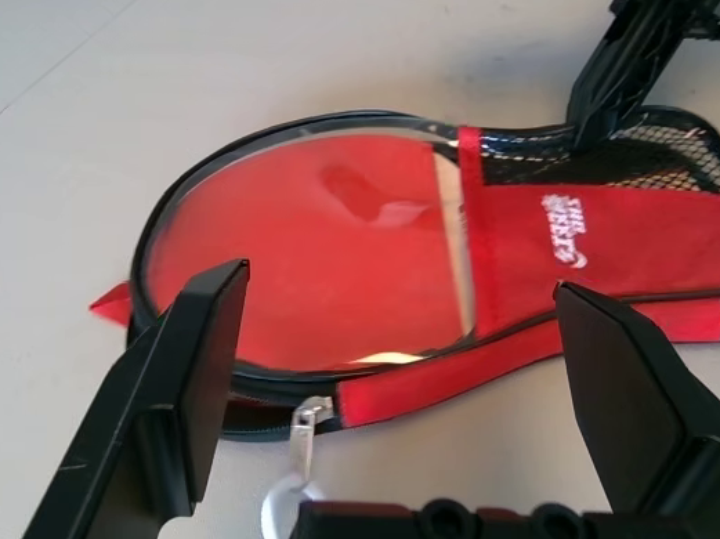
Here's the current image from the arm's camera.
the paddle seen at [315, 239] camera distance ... 247 millimetres.
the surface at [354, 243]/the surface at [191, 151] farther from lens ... The surface at [191, 151].
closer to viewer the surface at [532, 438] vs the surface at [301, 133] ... The surface at [532, 438].
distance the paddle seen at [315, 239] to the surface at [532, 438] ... 122 millimetres.
